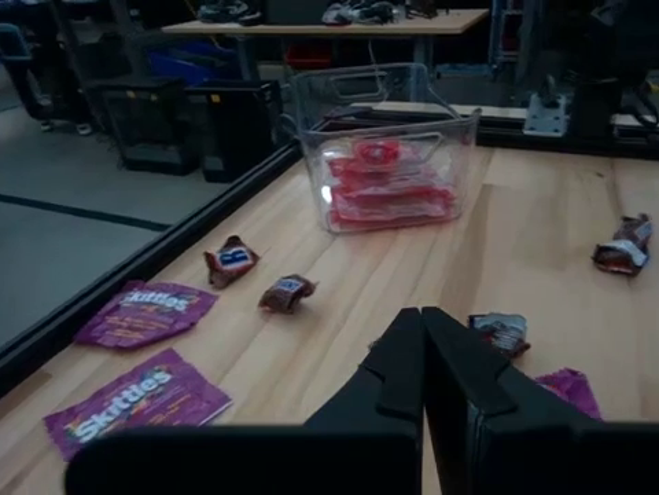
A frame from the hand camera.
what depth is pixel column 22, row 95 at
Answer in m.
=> 3.59 m
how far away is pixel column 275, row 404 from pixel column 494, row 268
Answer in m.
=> 0.21 m
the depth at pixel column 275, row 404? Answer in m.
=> 0.28 m
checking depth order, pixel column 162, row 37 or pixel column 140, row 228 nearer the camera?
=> pixel column 140, row 228
